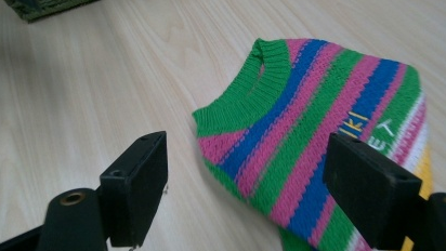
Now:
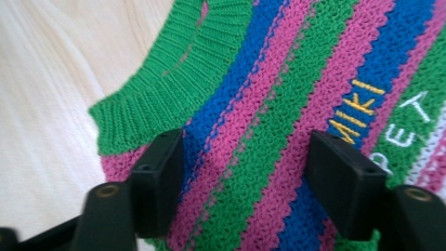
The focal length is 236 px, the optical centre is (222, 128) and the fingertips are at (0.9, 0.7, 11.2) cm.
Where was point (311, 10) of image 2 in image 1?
[325, 72]
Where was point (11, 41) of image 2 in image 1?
[147, 80]
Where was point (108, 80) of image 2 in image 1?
[202, 104]
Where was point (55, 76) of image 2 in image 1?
[171, 101]
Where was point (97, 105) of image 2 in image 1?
[198, 110]
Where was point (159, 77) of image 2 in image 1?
[234, 101]
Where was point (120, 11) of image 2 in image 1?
[210, 67]
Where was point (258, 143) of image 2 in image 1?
[291, 142]
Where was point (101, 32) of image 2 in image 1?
[199, 78]
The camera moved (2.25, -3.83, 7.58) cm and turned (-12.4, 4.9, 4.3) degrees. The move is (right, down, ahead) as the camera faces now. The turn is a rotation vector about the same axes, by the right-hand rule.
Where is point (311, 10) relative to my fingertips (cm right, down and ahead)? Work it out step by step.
Match in image 1: (325, 72)
Lens distortion: small
Corrected for the turn = (325, 72) rotated by (12.4, -4.9, -4.3) degrees = (302, 10)
Disparity in x = 302 - 311 = -9 px, too small to triangulate
Estimated depth ≈ 10.3 cm
Right of the camera = (x - centre x) × depth / focal length = (311 - 222) × 10.3 / 236 = 3.9 cm
Down from the camera = (y - centre y) × depth / focal length = (10 - 128) × 10.3 / 236 = -5.2 cm
Offset = (right, down, depth) - fingertips = (3.9, -5.2, 10.3) - (0.9, 0.7, 11.2) = (3.0, -5.9, -0.9) cm
Would the fingertips close on that exact spot? no
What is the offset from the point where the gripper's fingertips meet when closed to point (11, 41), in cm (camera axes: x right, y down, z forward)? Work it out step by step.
Match in image 1: (147, 80)
Lens distortion: small
Corrected for the turn = (147, 80) rotated by (12.4, -4.9, -4.3) degrees = (112, 28)
Disparity in x = 112 - 11 = 101 px
Pixels from centre = 112 - 222 = -110 px
Depth = (focal length × move right - pixels from centre × move ahead) / disparity = (236 × 2.25 - (-110) × 7.58) / 101 = (531 - (-833.8)) / 101 = 1364.8 / 101 = 13.5 cm
Right of the camera = (x - centre x) × depth / focal length = (11 - 222) × 13.5 / 236 = -12.1 cm
Down from the camera = (y - centre y) × depth / focal length = (41 - 128) × 13.5 / 236 = -5.0 cm
Offset = (right, down, depth) - fingertips = (-12.1, -5.0, 13.5) - (0.9, 0.7, 11.2) = (-13.0, -5.7, 2.3) cm
Would the fingertips close on that exact spot? no
